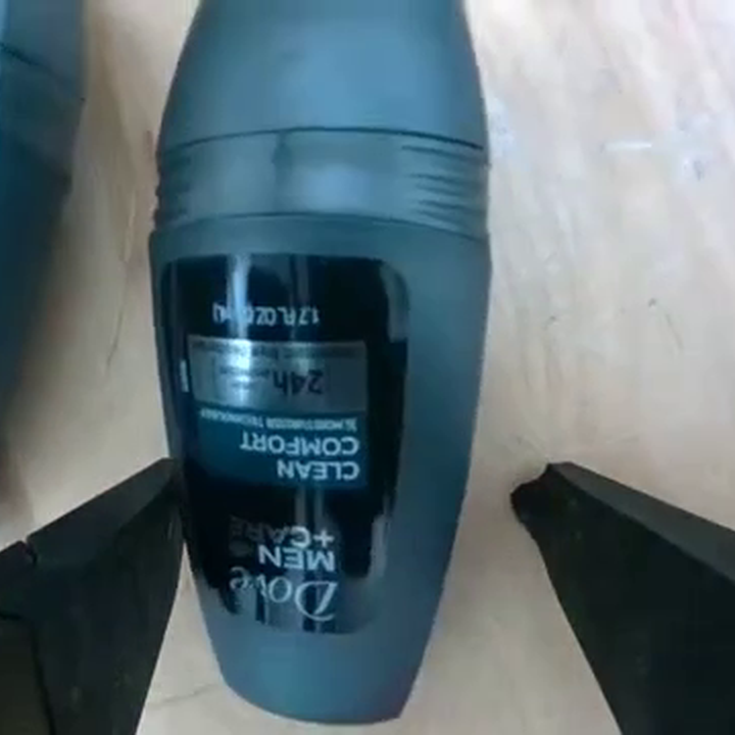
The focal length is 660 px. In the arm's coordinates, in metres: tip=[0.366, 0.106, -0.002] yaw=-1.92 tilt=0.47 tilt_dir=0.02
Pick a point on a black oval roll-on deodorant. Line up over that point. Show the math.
Black oval roll-on deodorant: at (323, 348)
Spot straight below the gripper: (359, 484)
Offset right in the image ≈ -0.002 m
Offset up in the image ≈ 0.020 m
Image right, in the arm's axes = (cos(yaw), sin(yaw)) = (cos(-1.92), sin(-1.92)) = (-0.342, -0.940)
Image up, in the arm's axes = (-sin(yaw), cos(yaw)) = (0.940, -0.342)
Move = offset right × image right + offset up × image up = -0.002 × (-0.342, -0.940) + 0.020 × (0.940, -0.342) = (0.019, -0.005) m
Target = tip + move = (0.366, 0.106) + (0.019, -0.005) = (0.385, 0.101) m
Distance to move = √(0.019² + (-0.005)²) = 0.01965 m
Lined up before moving (within 0.02 m)? 0.01965 < 0.02, so yes
